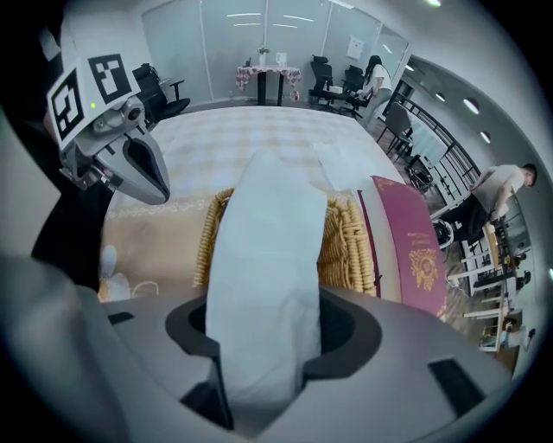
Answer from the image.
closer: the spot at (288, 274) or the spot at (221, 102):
spot at (288, 274)
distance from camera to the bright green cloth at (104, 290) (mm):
not in view
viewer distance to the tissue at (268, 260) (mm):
82
